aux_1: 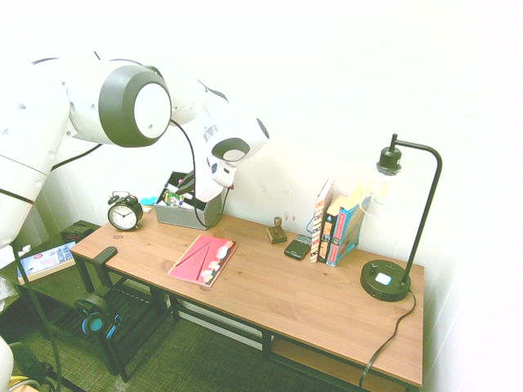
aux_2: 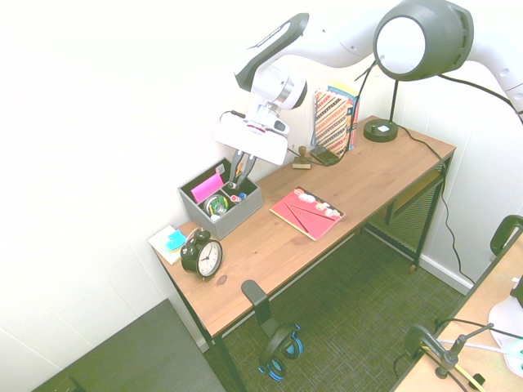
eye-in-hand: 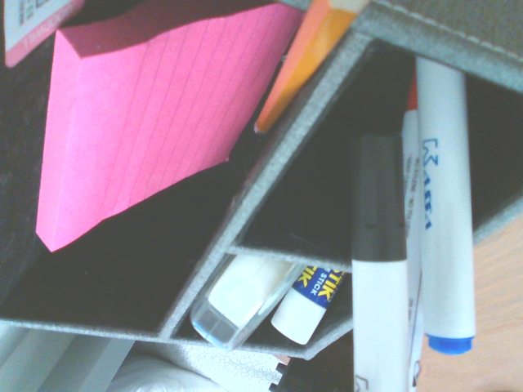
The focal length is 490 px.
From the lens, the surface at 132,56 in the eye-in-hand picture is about 138 millimetres away.
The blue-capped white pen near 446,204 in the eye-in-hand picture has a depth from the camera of 144 millimetres.
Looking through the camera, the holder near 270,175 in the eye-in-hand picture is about 129 millimetres away.
